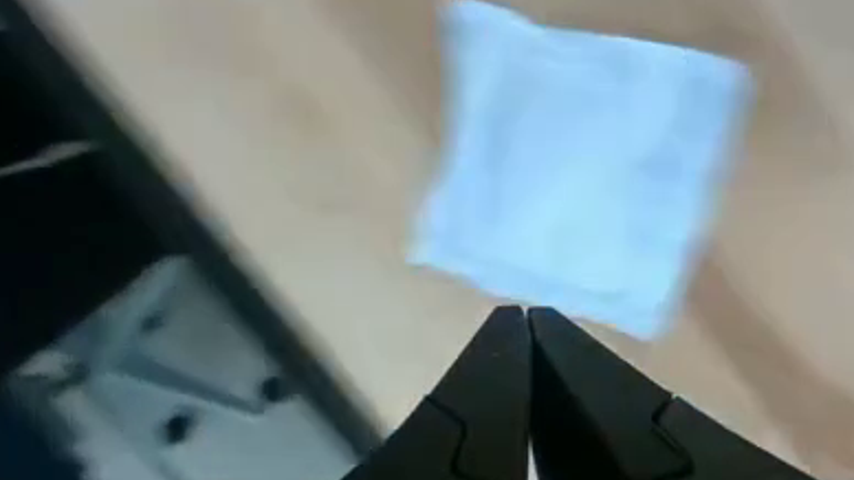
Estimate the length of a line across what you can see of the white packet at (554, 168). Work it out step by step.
Actual size ~ 5.7 cm
Opposite edges: (446, 144), (716, 205)
Size in the image = sqrt((716 - 446)**2 + (205 - 144)**2) = 277 px
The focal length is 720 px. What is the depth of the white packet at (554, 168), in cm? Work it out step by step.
Depth = focal length * actual size / size in the image = 720 * 5.7 / 277 = 14.8 cm
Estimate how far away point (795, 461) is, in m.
0.16
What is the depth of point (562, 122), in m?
0.14
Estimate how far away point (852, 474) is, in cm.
15.3
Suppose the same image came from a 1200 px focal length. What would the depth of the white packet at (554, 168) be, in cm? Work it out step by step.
Depth = focal length * actual size / size in the image = 1200 * 5.7 / 277 = 24.7 cm
